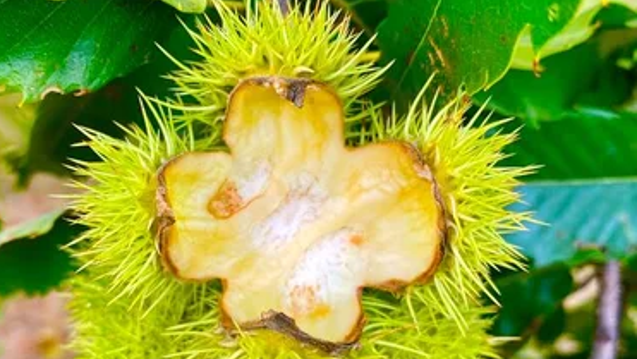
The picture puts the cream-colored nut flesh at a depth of 252 millimetres.
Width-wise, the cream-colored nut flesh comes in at 49 millimetres.
